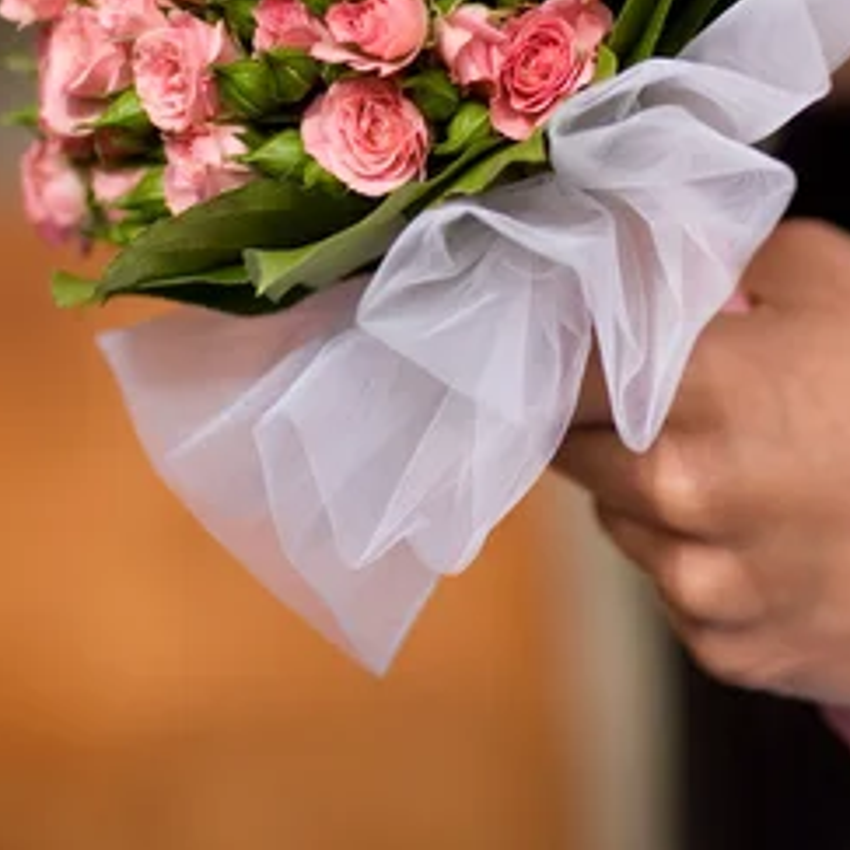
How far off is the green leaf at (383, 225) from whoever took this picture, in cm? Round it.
approximately 68 cm
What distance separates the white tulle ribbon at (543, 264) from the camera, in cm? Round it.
approximately 70 cm
